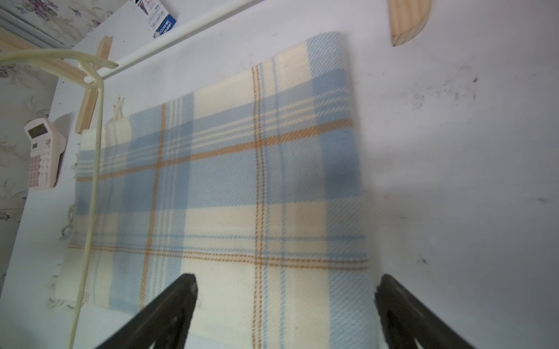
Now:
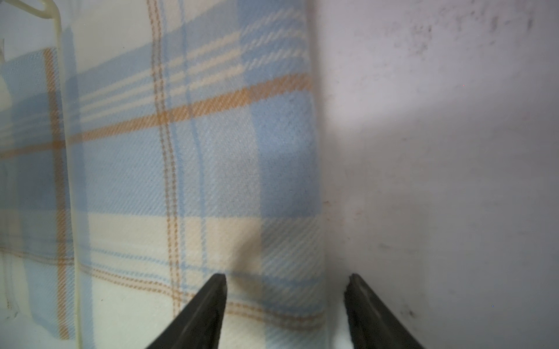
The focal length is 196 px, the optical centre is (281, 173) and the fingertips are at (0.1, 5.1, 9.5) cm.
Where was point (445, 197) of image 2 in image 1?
[440, 186]
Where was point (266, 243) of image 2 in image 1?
[329, 215]
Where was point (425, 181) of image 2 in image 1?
[426, 176]
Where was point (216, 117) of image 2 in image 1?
[296, 142]
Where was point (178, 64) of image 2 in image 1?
[272, 113]
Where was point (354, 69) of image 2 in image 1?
[380, 115]
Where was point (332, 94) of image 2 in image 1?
[366, 128]
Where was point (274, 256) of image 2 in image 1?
[335, 222]
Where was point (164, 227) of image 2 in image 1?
[253, 212]
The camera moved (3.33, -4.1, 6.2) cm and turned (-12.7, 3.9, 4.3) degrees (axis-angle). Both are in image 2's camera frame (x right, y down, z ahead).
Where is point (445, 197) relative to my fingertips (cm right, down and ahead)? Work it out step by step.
Same point in image 1: (440, 186)
Lens distortion: small
Corrected for the turn = (440, 186) rotated by (12.7, -3.9, -4.3) degrees = (420, 132)
Disparity in y = 132 - 197 = -65 px
Pixels from centre = 132 - 173 = -41 px
Depth = (focal length * move down - pixels from centre * move ahead) / disparity = (196 * (-4.1) - (-41) * 6.2) / (-65) = (-803.6 - (-254.2)) / (-65) = -549.4 / (-65) = 8.5 cm
Right of the camera = (x - centre x) * depth / focal length = (445 - 281) * 8.5 / 196 = 7.1 cm
Down from the camera = (y - centre y) * depth / focal length = (197 - 173) * 8.5 / 196 = 1.0 cm
From the fingertips = (right, down, depth) - fingertips = (7.1, 1.0, 8.5) - (0.1, 5.1, 9.5) = (7.0, -4.1, -1.0) cm
Would the fingertips close on that exact spot? no
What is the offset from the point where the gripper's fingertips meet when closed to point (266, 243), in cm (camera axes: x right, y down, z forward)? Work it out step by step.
Same point in image 1: (329, 215)
Lens distortion: small
Corrected for the turn = (329, 215) rotated by (12.7, -3.9, -4.3) degrees = (316, 168)
Disparity in y = 168 - 243 = -75 px
Pixels from centre = 168 - 173 = -5 px
Depth = (focal length * move down - pixels from centre * move ahead) / disparity = (196 * (-4.1) - (-5) * 6.2) / (-75) = (-803.6 - (-31)) / (-75) = -772.6 / (-75) = 10.3 cm
Right of the camera ≈ -0.8 cm
Down from the camera ≈ 3.4 cm
From the fingertips = (right, down, depth) - fingertips = (-0.8, 3.4, 10.3) - (0.1, 5.1, 9.5) = (-0.9, -1.7, 0.8) cm
Would the fingertips close on that exact spot? maybe
